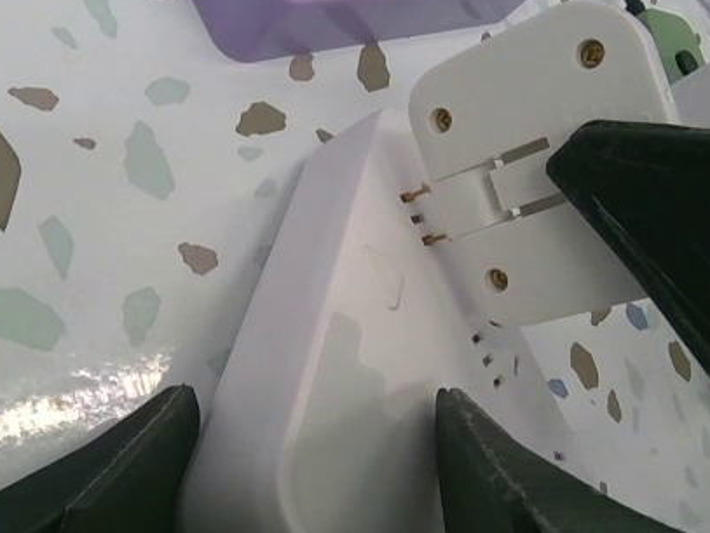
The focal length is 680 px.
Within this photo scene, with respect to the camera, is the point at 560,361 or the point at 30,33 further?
the point at 560,361

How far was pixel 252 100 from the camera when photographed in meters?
0.208

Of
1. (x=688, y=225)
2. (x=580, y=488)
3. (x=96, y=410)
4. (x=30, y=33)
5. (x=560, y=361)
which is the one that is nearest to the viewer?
(x=580, y=488)

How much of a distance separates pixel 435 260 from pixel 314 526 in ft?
0.276

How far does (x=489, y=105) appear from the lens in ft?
0.533

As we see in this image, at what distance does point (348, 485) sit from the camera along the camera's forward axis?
13.0 cm

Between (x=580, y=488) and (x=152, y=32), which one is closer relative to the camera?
(x=580, y=488)

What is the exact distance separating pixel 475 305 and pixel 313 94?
0.088m

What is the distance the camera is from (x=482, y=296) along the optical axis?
0.177 meters

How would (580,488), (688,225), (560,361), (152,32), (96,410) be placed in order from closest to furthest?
1. (580,488)
2. (688,225)
3. (96,410)
4. (152,32)
5. (560,361)

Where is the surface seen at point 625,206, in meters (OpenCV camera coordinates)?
(0.054, -0.012, 0.137)

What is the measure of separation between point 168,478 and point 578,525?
75 millimetres

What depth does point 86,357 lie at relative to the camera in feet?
0.507

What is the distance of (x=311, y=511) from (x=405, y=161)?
0.334 ft

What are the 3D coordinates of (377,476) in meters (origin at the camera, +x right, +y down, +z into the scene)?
(0.005, 0.043, 0.137)

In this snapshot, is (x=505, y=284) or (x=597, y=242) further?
(x=505, y=284)

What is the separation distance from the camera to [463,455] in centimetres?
11.0

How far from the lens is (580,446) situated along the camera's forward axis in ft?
0.796

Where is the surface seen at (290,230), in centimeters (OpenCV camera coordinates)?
(-1.7, -0.9, 17.7)

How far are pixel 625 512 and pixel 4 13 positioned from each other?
0.177 m

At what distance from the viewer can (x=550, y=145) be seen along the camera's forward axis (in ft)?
0.513

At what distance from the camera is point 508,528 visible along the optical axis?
81 millimetres

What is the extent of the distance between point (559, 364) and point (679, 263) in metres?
0.126
